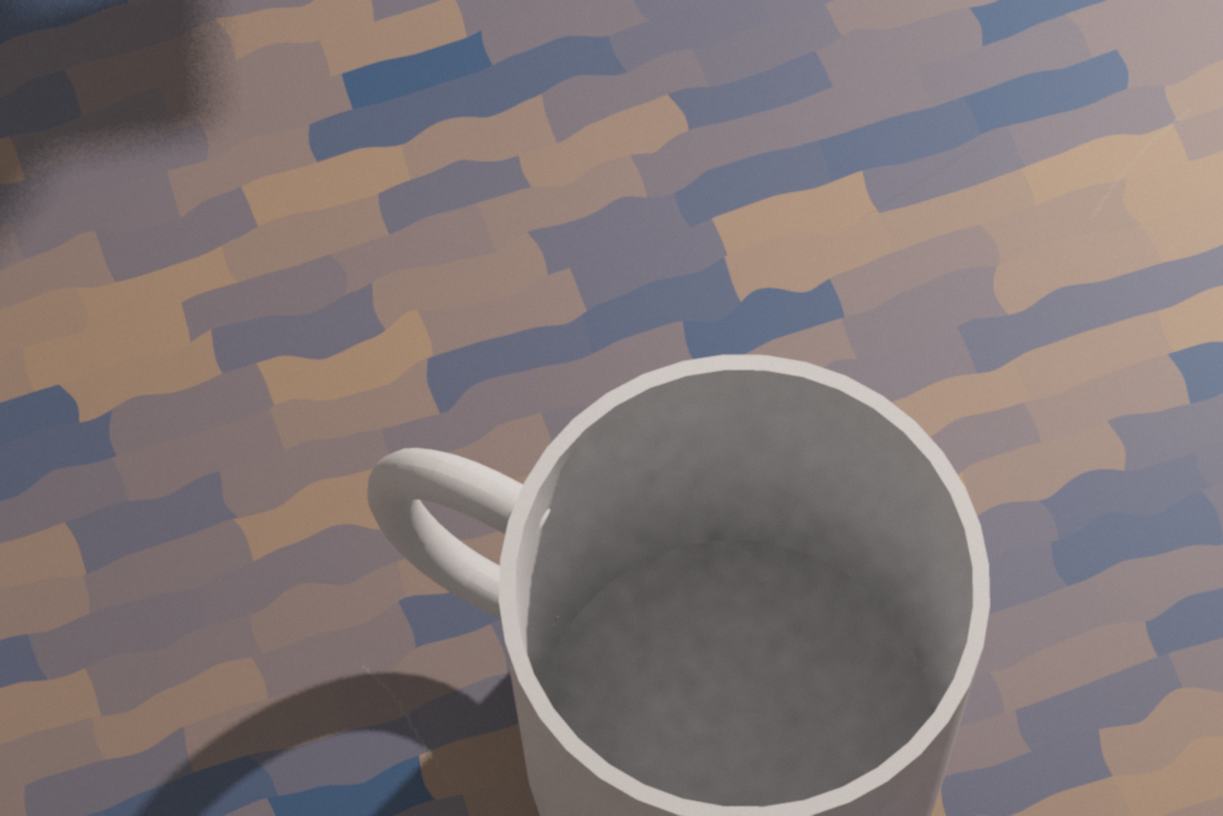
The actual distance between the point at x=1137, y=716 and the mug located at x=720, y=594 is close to 9.2 cm.
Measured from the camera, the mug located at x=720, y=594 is 72.1 cm away.
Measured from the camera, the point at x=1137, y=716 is 71.5 cm away.
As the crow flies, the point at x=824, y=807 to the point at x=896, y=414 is 7.6 cm.
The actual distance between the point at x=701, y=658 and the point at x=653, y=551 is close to 2.5 cm.
